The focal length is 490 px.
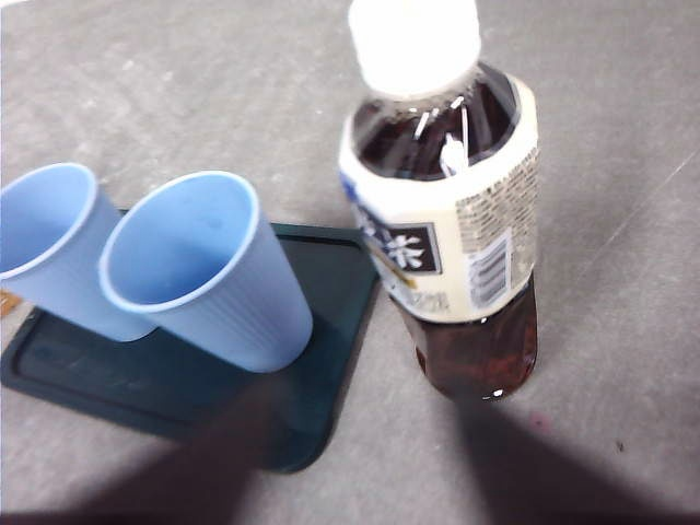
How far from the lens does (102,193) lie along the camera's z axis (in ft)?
0.954

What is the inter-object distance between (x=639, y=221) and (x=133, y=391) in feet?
1.097

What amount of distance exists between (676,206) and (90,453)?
1.280ft

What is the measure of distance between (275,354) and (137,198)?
0.238 m

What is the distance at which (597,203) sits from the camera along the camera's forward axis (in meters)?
0.312

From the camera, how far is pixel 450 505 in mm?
242

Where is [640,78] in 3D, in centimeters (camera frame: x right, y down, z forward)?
(20.4, -13.3, 35.8)

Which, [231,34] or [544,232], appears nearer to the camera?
[544,232]

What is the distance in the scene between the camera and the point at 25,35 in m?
0.719

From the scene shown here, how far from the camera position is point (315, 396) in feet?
0.942

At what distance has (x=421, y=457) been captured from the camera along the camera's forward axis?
0.258 metres

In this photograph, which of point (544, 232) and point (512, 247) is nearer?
point (512, 247)

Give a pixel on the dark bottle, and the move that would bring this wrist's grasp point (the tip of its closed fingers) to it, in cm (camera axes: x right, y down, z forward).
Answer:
(454,229), offset (2.8, -3.9, 2.4)

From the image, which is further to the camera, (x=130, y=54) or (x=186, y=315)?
(x=130, y=54)

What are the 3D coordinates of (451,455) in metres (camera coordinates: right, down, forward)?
(0.019, 0.040, 0.102)

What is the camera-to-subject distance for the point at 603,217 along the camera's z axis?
1.004 ft

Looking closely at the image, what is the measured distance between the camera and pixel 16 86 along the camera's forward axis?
630 millimetres

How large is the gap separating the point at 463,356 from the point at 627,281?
0.124 meters
